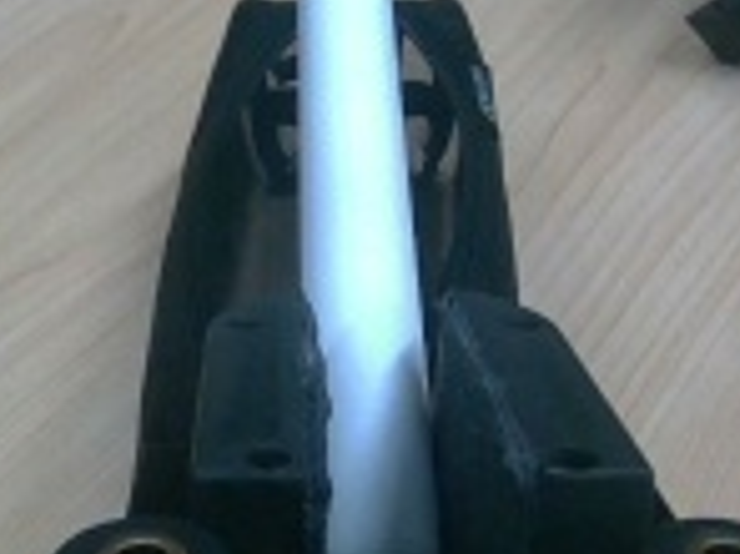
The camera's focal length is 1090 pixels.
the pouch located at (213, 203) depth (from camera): 10 in.
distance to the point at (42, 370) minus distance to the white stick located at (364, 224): 6 in.
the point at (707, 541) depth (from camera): 3 in.
